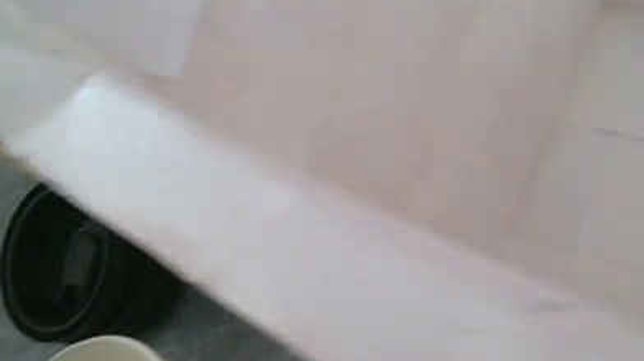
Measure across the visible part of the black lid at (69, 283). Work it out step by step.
Real size ≈ 9.1 cm
Endpoints: (5, 240), (140, 330)
Size in pixels = √((140 − 5)² + (330 − 240)²) = 162 px
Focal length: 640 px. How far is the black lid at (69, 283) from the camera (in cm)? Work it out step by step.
Distance = focal length × real size / size in pixels = 640 × 9.1 / 162 = 36.0 cm
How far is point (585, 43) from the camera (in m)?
0.326
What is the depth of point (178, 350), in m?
0.364
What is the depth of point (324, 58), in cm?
17.0
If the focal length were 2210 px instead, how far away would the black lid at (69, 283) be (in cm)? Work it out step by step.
Distance = focal length × real size / size in pixels = 2210 × 9.1 / 162 = 124.1 cm
